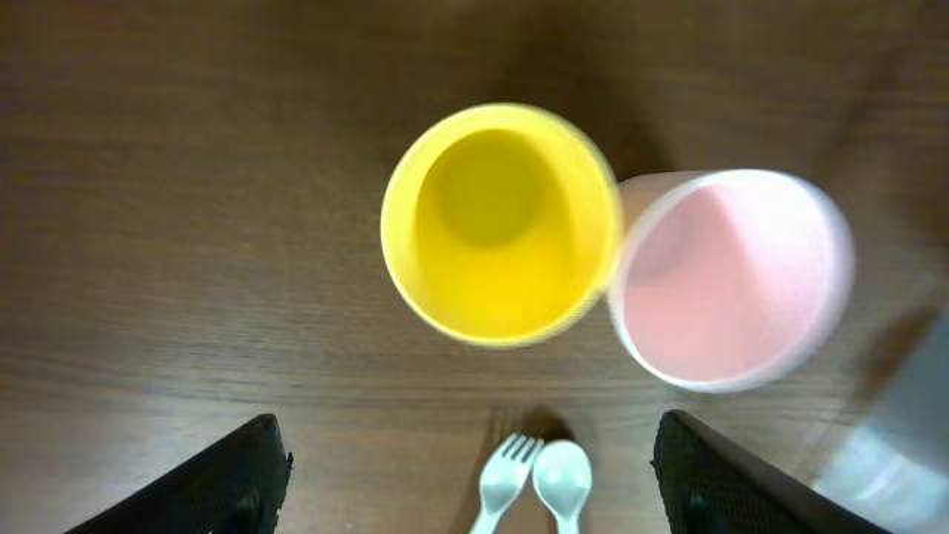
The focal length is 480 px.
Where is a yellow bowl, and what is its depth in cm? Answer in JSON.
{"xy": [501, 215], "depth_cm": 23.8}
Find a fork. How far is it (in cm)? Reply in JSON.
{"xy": [506, 472], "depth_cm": 27.6}
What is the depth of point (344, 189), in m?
0.235
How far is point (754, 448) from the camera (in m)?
0.277
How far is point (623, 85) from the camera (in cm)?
22.2
